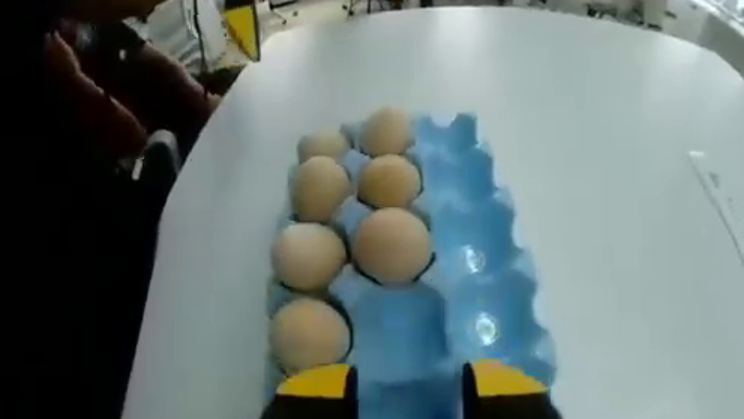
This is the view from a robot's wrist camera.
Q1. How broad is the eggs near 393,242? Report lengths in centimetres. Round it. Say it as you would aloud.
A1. four centimetres

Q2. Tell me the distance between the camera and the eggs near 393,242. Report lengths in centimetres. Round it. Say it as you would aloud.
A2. fifteen centimetres

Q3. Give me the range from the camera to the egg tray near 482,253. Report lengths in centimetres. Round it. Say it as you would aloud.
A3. eighteen centimetres

